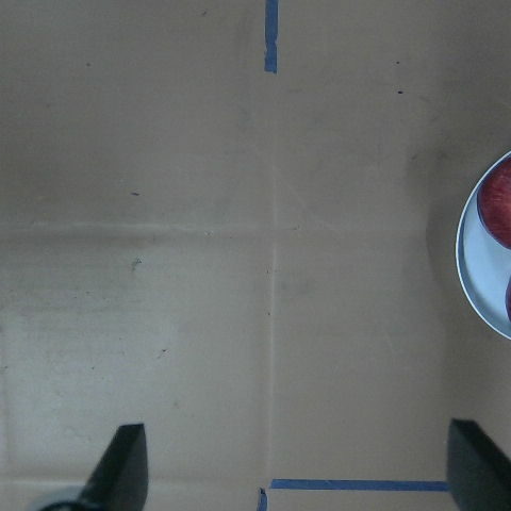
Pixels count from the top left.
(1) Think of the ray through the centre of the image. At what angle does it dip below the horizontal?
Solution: approx. 82 deg
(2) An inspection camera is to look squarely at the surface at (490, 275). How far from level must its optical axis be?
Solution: approx. 89 deg
